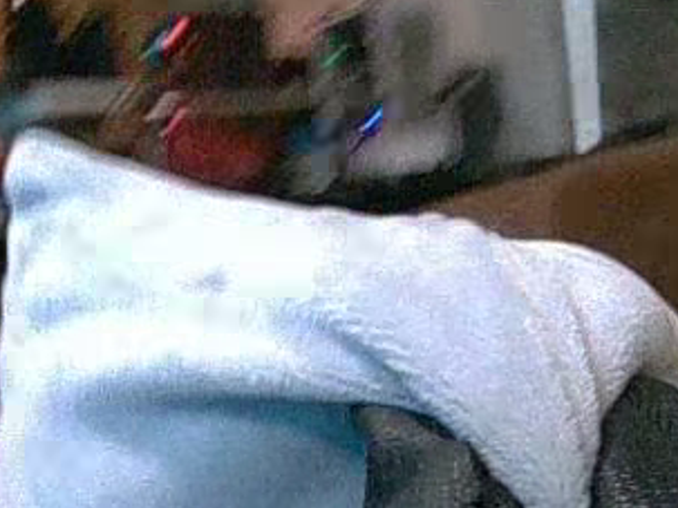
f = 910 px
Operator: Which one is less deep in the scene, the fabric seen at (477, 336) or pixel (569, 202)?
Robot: The closer one is the fabric seen at (477, 336).
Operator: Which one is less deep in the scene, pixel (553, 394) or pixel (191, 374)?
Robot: The closer one is pixel (553, 394).
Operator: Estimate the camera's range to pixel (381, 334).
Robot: Its depth is about 0.09 m.
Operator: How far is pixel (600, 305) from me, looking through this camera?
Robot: I'd say 0.09 m.
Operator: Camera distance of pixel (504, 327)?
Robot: 0.08 m, roughly.
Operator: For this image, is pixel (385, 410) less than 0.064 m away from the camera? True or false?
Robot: False.
